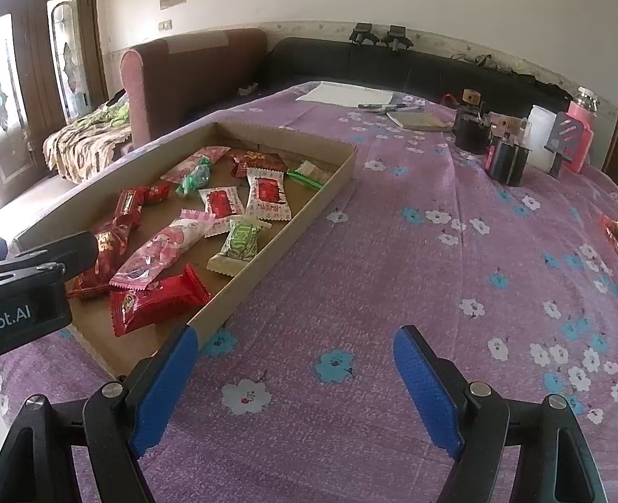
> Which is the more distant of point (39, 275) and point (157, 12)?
point (157, 12)
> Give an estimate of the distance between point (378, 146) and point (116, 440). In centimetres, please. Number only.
43.1
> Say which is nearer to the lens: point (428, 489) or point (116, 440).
point (116, 440)
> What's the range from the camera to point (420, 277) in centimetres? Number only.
22.6
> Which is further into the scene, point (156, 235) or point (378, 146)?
point (378, 146)
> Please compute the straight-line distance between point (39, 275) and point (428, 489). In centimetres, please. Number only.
18.7
